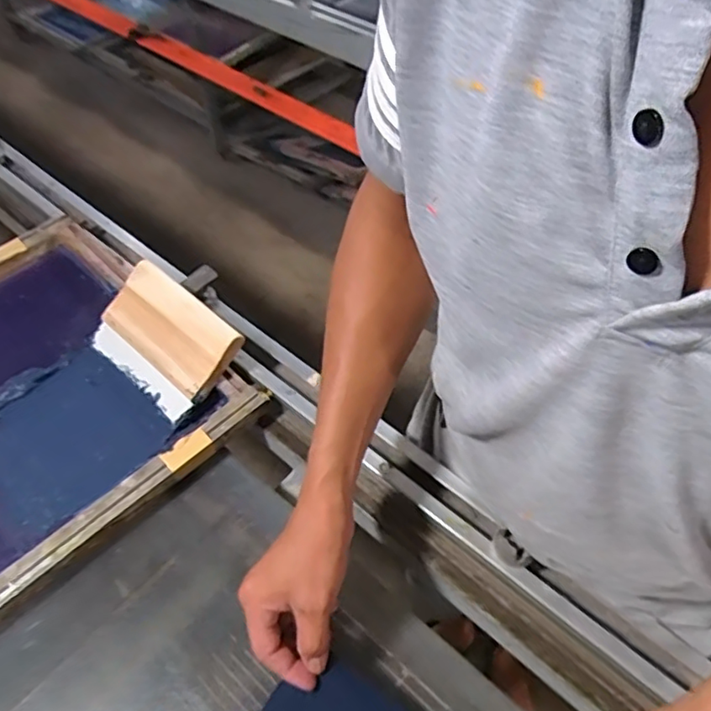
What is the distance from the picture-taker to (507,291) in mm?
294

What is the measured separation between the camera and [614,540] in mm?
377

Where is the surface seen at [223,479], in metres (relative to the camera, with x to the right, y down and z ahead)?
(-0.135, 0.126, 0.612)

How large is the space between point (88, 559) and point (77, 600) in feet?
0.116

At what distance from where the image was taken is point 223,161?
219.1cm

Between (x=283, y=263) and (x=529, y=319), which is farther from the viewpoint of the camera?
(x=283, y=263)

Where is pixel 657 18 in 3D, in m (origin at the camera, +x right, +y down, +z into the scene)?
(0.092, -0.103, 0.183)

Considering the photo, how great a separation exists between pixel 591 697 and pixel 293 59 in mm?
2122

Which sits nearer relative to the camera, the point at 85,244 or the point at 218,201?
the point at 85,244

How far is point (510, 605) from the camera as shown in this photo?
1.749ft

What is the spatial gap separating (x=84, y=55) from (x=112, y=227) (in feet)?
5.936

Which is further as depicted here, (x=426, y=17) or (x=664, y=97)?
(x=426, y=17)

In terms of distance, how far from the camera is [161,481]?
1.896 feet

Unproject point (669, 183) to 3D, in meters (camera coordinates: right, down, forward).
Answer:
(0.106, -0.058, 0.203)

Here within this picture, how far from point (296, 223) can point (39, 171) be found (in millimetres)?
1190

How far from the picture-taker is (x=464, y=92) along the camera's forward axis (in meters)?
0.261

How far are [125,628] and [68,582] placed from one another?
0.071m

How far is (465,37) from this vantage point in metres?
0.253

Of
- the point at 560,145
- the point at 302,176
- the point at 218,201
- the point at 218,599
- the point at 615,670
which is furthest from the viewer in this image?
the point at 218,201

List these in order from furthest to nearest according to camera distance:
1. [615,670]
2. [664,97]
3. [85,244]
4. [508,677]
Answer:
1. [508,677]
2. [85,244]
3. [615,670]
4. [664,97]

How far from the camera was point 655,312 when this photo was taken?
226 millimetres

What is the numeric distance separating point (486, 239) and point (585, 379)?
0.267 ft

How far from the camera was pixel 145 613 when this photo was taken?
533 mm
